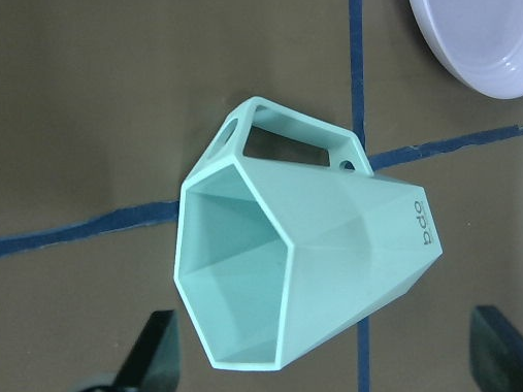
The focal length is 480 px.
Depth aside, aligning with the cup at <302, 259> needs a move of 0.6 cm to the left and 1.8 cm up.
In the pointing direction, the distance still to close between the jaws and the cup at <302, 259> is 0.6 cm.
